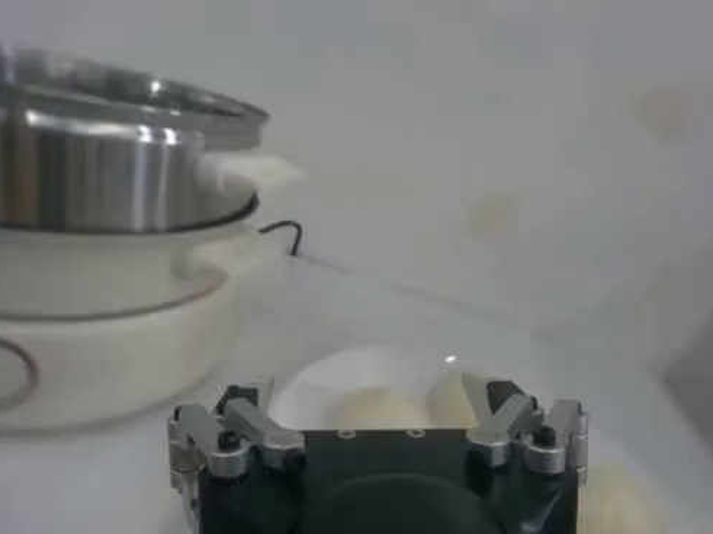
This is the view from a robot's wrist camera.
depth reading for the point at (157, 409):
353mm
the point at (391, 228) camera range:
674mm
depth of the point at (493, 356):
579mm
